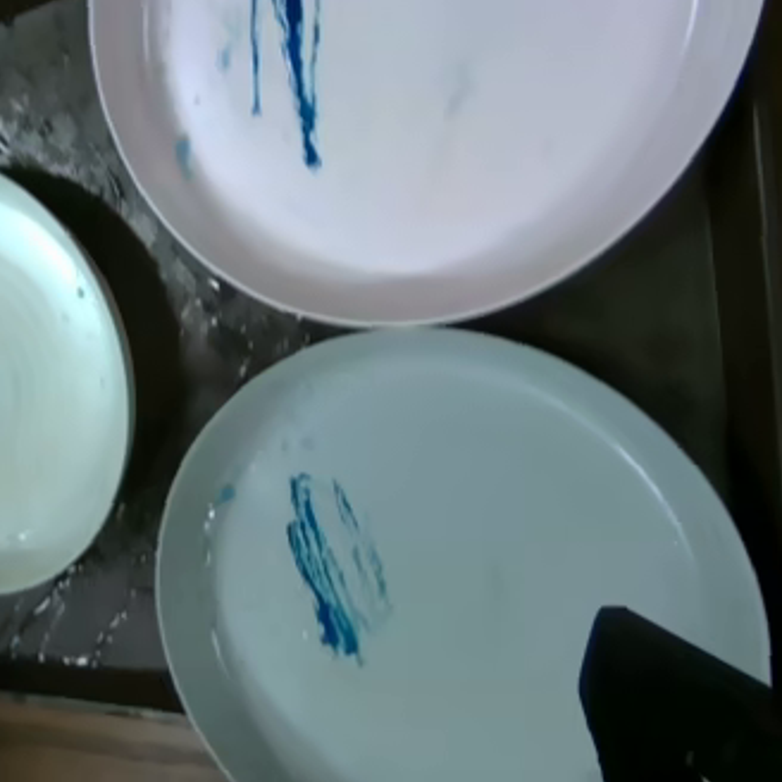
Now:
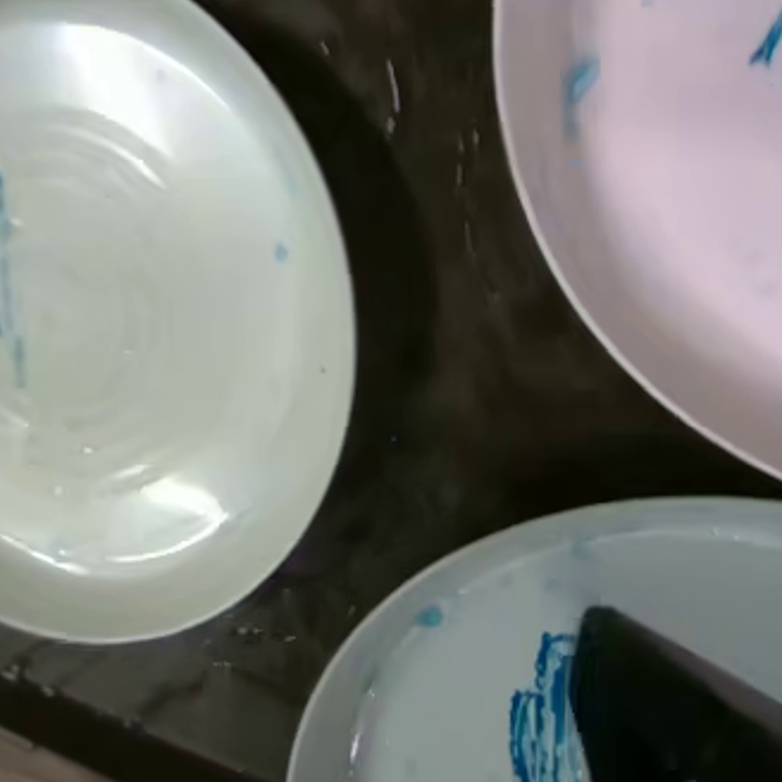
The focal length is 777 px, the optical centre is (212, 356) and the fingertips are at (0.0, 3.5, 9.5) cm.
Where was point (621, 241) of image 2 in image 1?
[238, 228]
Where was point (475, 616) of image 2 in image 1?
[252, 483]
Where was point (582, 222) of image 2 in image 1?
[208, 223]
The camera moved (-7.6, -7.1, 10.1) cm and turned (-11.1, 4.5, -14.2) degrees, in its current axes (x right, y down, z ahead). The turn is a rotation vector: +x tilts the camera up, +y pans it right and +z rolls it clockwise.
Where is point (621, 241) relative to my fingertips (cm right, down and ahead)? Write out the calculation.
Same point in image 1: (238, 228)
Lens distortion: small
Corrected for the turn = (238, 228) rotated by (11.1, -4.5, 14.2) degrees = (229, 71)
Disparity in x = 229 - 621 = -392 px
Pixels from centre = 229 - 212 = 17 px
Depth = (focal length * move right - pixels from centre * move ahead) / disparity = (777 * (-7.6) - 17 * 10.1) / (-392) = (-5905.2 - 171.7) / (-392) = -6076.9 / (-392) = 15.5 cm
Right of the camera = (x - centre x) * depth / focal length = (621 - 212) * 15.5 / 777 = 8.2 cm
Down from the camera = (y - centre y) * depth / focal length = (241 - 356) * 15.5 / 777 = -2.3 cm
From the fingertips = (right, down, depth) - fingertips = (8.2, -2.3, 15.5) - (0.0, 3.5, 9.5) = (8.2, -5.8, 6.0) cm
Between the fingers? no
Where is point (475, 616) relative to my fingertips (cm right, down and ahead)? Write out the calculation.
Same point in image 1: (252, 483)
Lens distortion: small
Corrected for the turn = (252, 483) rotated by (11.1, -4.5, 14.2) degrees = (178, 331)
Disparity in x = 178 - 475 = -297 px
Pixels from centre = 178 - 212 = -34 px
Depth = (focal length * move right - pixels from centre * move ahead) / disparity = (777 * (-7.6) - (-34) * 10.1) / (-297) = (-5905.2 - (-343.4)) / (-297) = -5561.8 / (-297) = 18.7 cm
Right of the camera = (x - centre x) * depth / focal length = (475 - 212) * 18.7 / 777 = 6.3 cm
Down from the camera = (y - centre y) * depth / focal length = (616 - 356) * 18.7 / 777 = 6.3 cm
From the fingertips = (right, down, depth) - fingertips = (6.3, 6.3, 18.7) - (0.0, 3.5, 9.5) = (6.3, 2.8, 9.2) cm
Between the fingers? no
